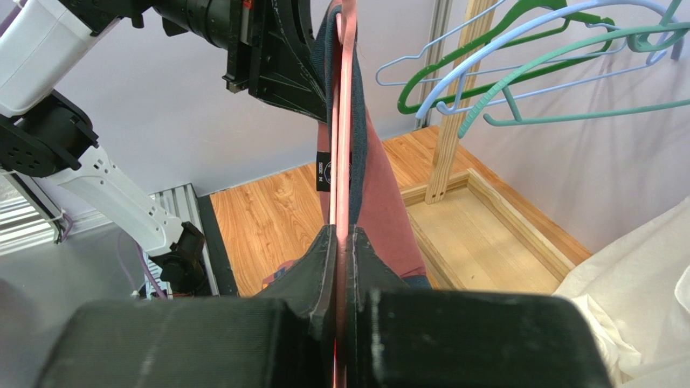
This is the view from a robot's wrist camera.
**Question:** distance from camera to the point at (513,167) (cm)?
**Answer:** 86.4 cm

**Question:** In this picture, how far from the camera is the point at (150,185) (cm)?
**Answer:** 87.3 cm

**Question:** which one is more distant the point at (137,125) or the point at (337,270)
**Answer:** The point at (137,125)

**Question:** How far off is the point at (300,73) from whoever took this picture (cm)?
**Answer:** 30.4 cm

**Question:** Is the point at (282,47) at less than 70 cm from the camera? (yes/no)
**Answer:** Yes

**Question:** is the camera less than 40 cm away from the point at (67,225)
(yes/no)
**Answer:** No

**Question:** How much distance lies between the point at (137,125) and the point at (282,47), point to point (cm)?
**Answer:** 62.2 cm

